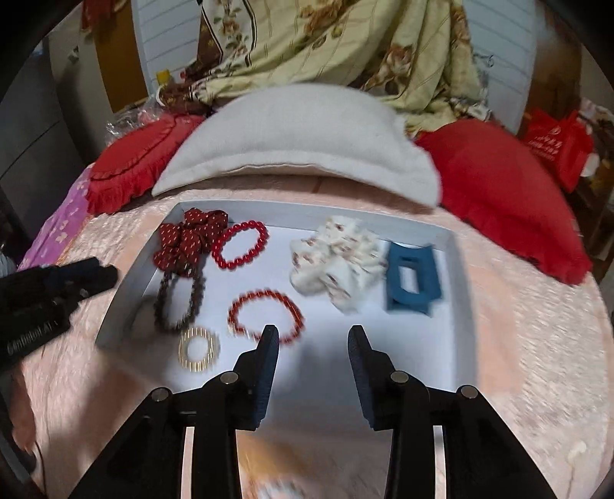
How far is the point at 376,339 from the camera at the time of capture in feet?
0.615

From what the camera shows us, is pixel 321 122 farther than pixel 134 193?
No

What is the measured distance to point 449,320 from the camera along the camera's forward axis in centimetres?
19.2

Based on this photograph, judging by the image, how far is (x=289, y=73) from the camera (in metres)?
0.534

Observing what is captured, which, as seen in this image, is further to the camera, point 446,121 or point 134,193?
point 446,121

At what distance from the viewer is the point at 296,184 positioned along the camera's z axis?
1.050ft

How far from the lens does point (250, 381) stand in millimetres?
76

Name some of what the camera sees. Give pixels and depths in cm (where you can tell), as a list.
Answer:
- gold ring [198,348]
- dark red scrunchie [190,238]: 23.0 cm
- white scrunchie [338,261]: 17.6 cm
- red bracelet [241,246]
- orange-red bead bracelet [267,317]

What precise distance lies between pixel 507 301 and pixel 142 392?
38.9cm

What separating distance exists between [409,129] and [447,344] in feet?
2.020

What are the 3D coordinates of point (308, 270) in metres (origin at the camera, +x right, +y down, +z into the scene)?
(0.000, -0.002, 0.186)

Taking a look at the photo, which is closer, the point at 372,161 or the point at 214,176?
the point at 372,161

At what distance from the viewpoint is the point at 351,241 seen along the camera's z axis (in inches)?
7.96

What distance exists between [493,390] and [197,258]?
1.049ft

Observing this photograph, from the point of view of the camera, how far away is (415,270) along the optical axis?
0.677ft

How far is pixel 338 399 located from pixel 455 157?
368 mm

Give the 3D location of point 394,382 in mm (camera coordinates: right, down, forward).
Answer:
(30, 38, 73)

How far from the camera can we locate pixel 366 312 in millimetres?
202
